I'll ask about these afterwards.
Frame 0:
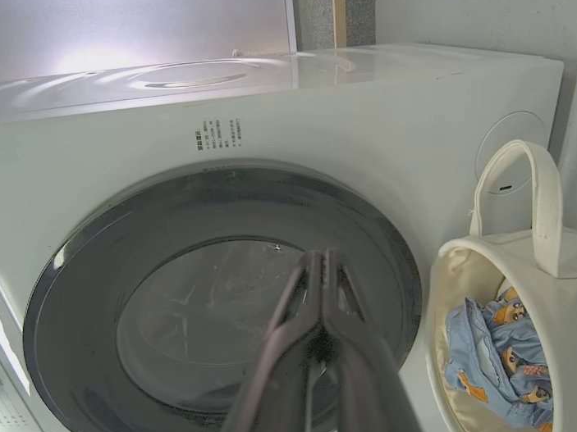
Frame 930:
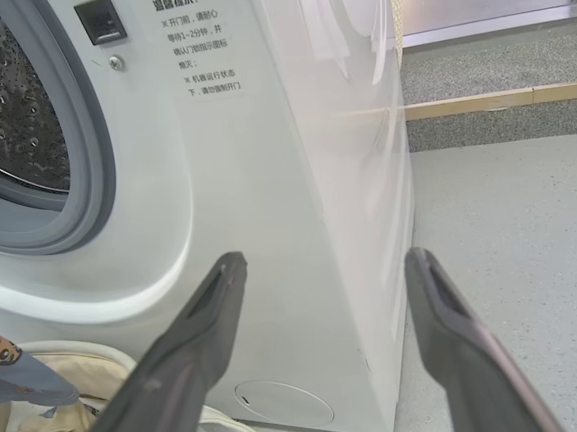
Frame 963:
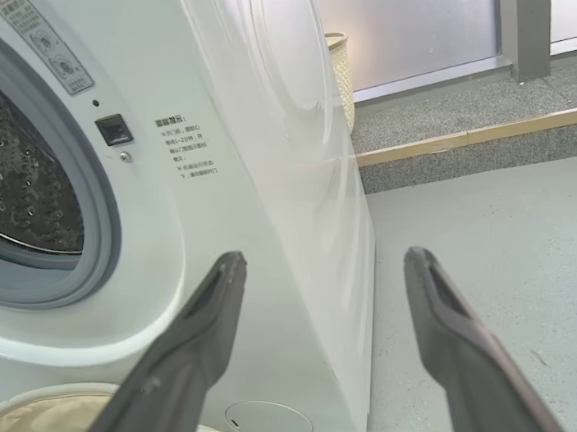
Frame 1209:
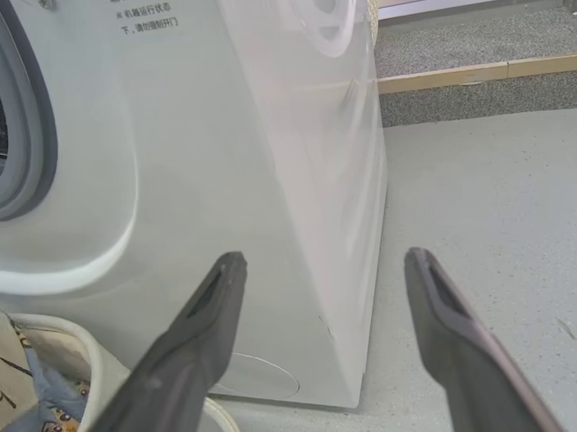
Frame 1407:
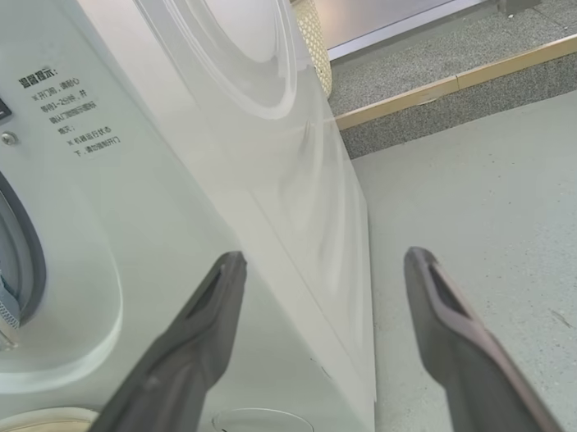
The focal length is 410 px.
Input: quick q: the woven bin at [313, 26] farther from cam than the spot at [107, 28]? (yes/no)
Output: Yes.
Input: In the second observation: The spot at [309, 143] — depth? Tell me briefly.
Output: Roughly 22 cm.
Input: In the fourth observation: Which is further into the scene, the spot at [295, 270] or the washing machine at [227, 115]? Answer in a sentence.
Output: The spot at [295, 270] is further away.
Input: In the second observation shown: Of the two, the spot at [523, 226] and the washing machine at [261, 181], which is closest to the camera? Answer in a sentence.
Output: The washing machine at [261, 181] is in front.
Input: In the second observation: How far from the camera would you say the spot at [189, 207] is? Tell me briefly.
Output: 29 cm, roughly.
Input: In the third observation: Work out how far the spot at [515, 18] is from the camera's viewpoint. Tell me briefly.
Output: About 97 cm from the camera.
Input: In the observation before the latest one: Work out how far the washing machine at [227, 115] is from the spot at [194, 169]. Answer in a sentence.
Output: They're about 5 cm apart.
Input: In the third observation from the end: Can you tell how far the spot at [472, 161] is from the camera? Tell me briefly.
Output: About 93 cm from the camera.
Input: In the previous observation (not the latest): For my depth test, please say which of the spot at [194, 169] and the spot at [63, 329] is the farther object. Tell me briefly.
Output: Farther: the spot at [63, 329]
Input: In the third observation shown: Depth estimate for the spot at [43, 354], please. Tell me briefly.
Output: Somewhere near 52 cm.
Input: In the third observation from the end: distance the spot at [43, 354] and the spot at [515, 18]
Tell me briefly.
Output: Around 119 cm.
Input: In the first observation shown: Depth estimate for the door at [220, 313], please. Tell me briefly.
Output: Looks like 56 cm.
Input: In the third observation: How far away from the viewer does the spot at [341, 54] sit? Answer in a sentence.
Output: It's about 92 cm away.
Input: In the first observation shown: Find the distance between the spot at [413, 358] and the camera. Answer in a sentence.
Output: I'd say 60 cm.
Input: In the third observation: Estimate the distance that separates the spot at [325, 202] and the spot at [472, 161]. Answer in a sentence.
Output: I'd say 60 cm.
